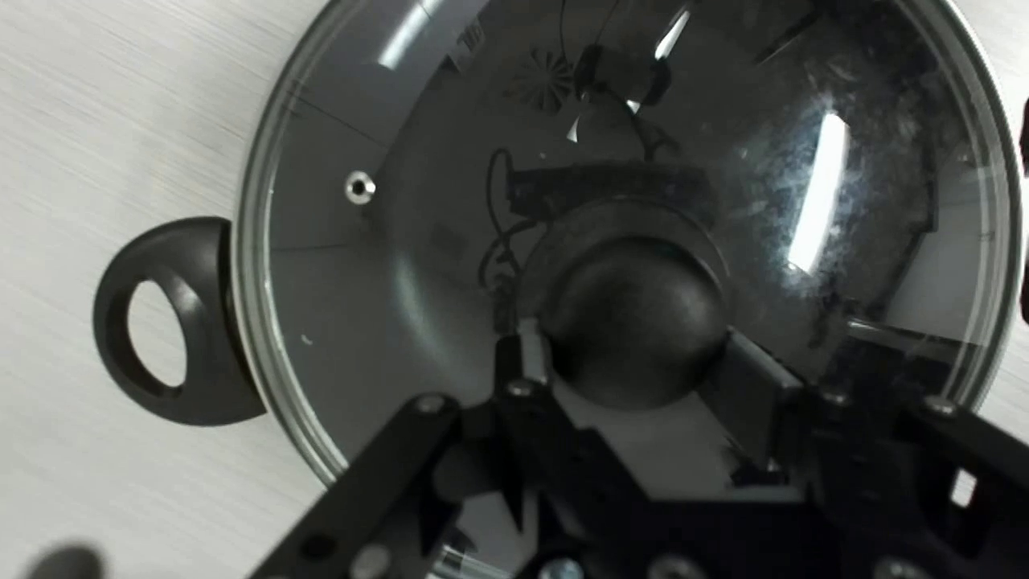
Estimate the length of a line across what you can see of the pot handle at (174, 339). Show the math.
Physical span ≈ 8.3 cm
Edges: (153, 228), (190, 425)
Span in pixels = √((190 - 153)² + (425 - 228)²) = 200 px
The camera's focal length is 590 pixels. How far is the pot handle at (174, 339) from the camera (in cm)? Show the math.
Depth = focal length · physical span / span in pixels = 590 · 8.3 / 200 = 24.5 cm
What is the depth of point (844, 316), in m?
0.21
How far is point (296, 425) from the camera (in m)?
0.22
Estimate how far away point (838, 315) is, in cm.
21.1
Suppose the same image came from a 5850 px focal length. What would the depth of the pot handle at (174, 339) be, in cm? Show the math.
Depth = focal length · physical span / span in pixels = 5850 · 8.3 / 200 = 242.8 cm
